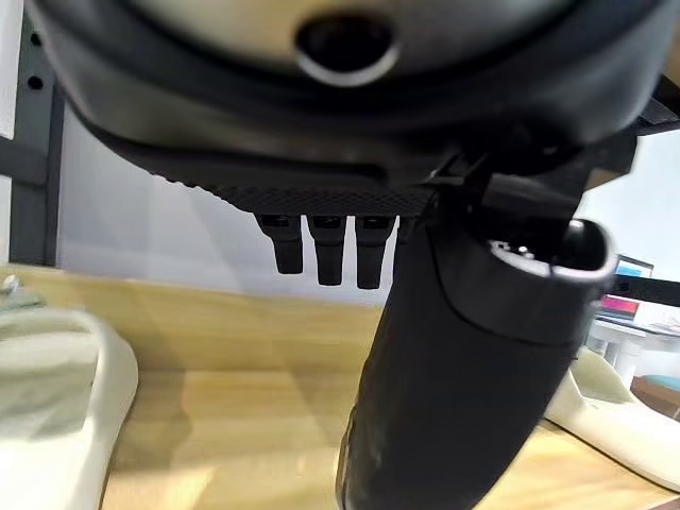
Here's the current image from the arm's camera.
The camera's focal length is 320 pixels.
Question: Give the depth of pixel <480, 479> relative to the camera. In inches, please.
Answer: Estimated at 2.8 in.

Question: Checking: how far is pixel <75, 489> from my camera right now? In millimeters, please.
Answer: 132 mm.

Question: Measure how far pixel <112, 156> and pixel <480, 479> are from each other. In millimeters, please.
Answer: roughly 368 mm

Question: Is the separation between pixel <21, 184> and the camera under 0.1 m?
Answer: no

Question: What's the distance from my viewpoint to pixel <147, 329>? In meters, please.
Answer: Its depth is about 0.285 m.

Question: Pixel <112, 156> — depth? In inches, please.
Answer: Roughly 11.6 in from the viewpoint.

